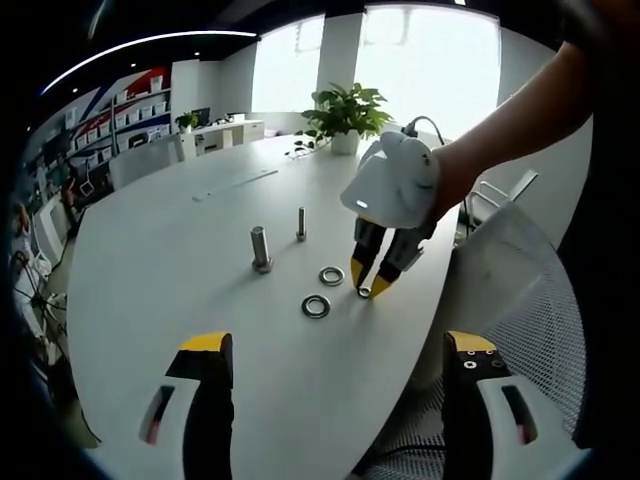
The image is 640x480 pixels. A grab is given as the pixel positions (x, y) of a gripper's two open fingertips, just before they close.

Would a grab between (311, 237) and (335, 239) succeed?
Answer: No

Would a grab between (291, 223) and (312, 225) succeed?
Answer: Yes

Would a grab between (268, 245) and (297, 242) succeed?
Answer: No

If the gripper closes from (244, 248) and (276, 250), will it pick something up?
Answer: Yes

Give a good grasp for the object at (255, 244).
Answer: [[240, 251], [279, 243]]

